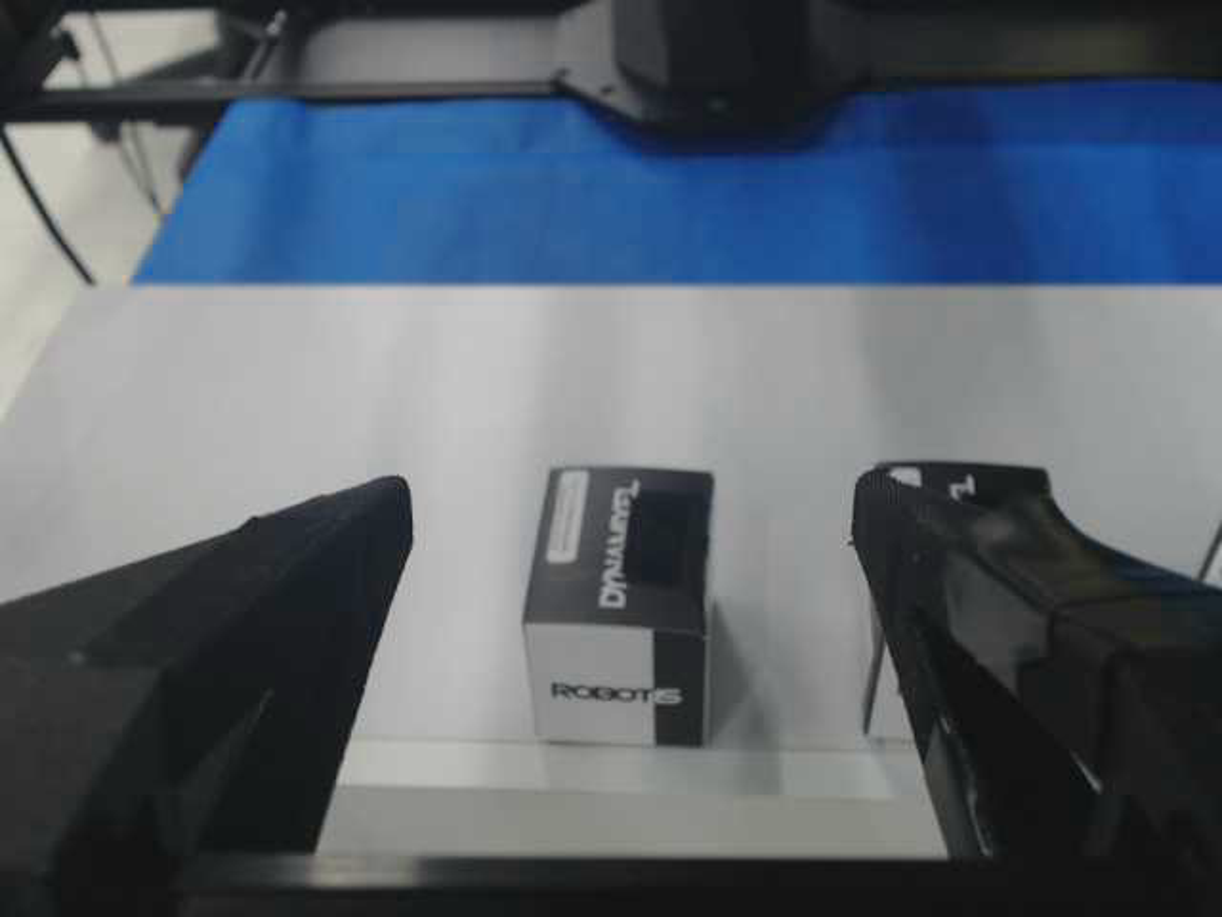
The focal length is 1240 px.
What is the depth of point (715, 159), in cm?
72.8
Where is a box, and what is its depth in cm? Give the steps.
Position in the image: (617, 600)
Edges: (613, 742), (620, 469)
Apparent size = √((620 − 613)² + (742 − 469)²) = 273 px
Physical size ≈ 7.7 cm
Depth = focal length × physical size ÷ apparent size = 1240 × 7.7 ÷ 273 = 35.0 cm
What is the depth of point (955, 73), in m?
0.79
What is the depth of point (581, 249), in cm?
66.7
